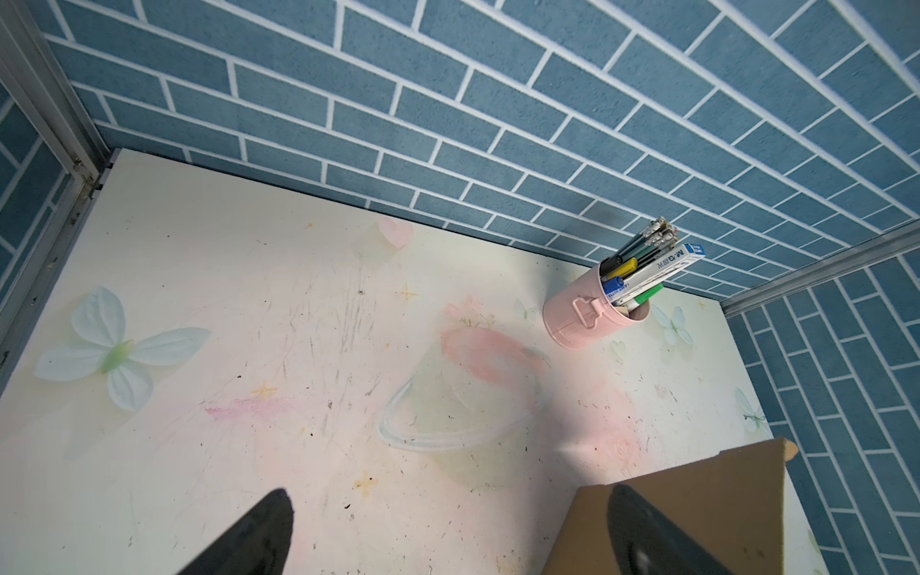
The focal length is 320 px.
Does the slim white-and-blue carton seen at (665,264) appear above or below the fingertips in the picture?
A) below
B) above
B) above
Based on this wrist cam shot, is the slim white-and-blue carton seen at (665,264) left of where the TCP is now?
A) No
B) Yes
A) No
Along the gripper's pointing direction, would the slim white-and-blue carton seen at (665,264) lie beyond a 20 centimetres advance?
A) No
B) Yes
B) Yes
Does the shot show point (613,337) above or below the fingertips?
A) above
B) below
A) above
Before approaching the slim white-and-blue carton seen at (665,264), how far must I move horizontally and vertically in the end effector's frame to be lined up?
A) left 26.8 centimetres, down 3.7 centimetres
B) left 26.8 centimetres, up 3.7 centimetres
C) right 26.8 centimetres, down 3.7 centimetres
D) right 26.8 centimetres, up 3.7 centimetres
C) right 26.8 centimetres, down 3.7 centimetres
